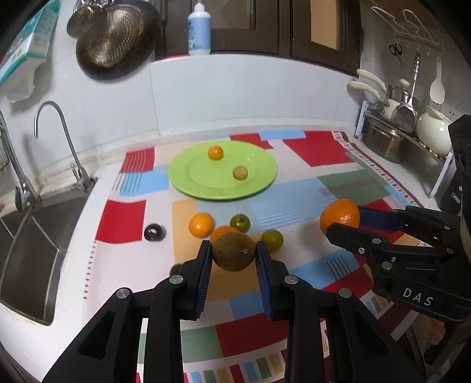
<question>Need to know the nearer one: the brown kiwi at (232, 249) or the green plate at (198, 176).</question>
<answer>the brown kiwi</answer>
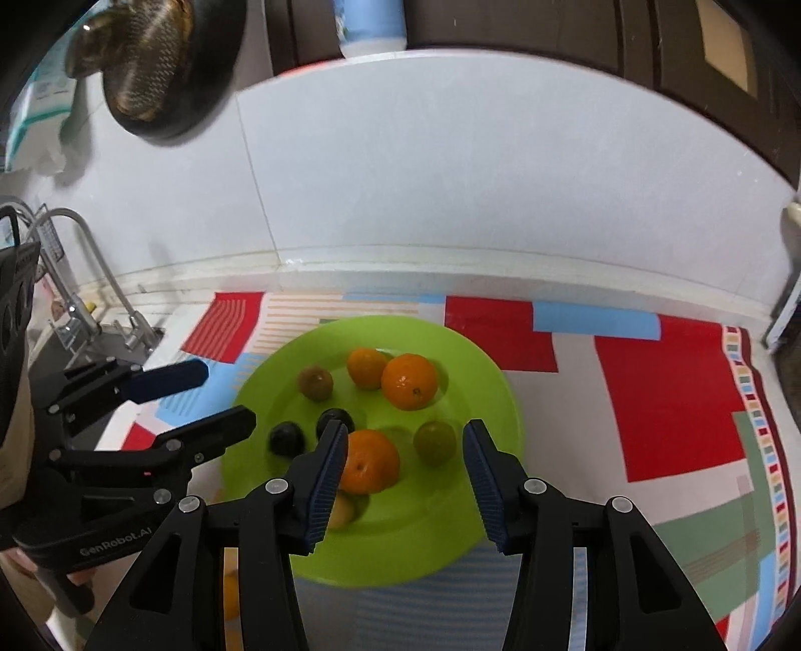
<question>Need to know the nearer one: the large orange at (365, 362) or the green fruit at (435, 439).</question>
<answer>the green fruit</answer>
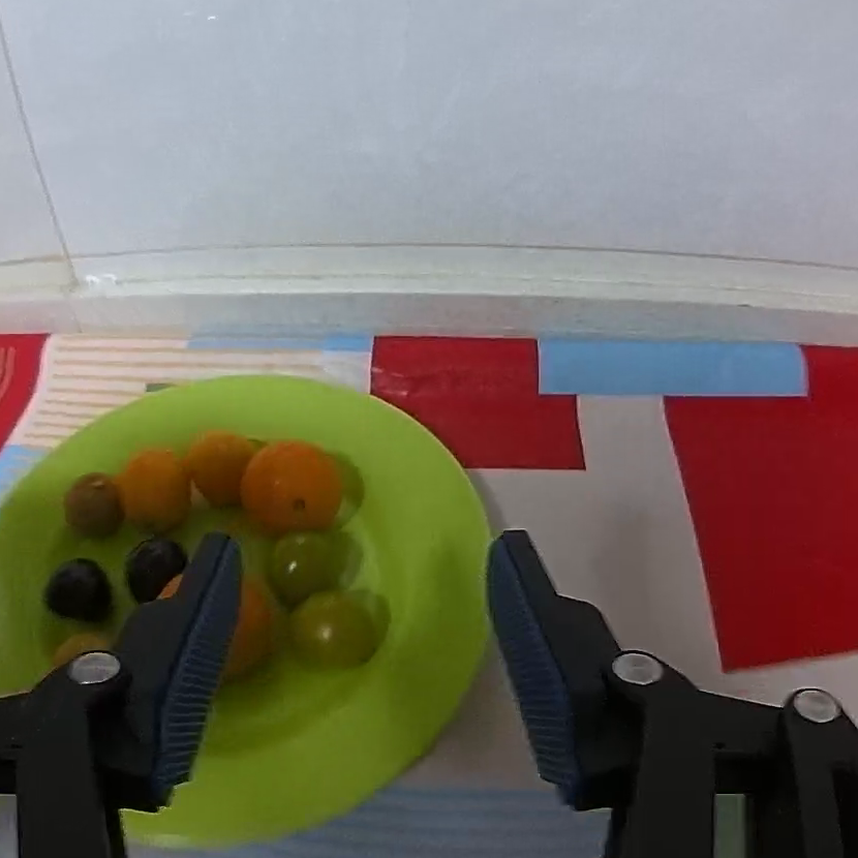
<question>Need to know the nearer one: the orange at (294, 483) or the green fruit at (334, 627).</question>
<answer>the green fruit</answer>
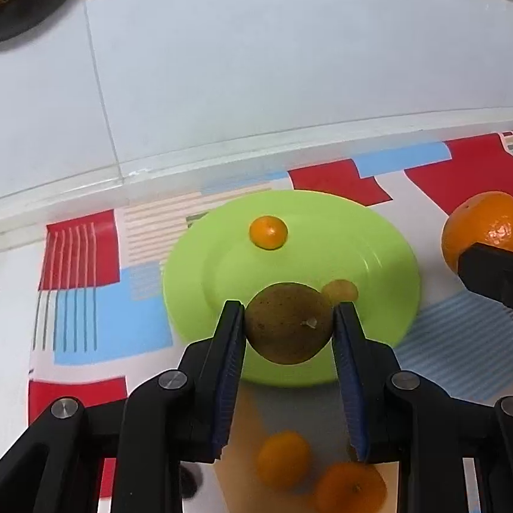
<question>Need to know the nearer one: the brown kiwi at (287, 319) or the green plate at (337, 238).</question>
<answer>the brown kiwi</answer>
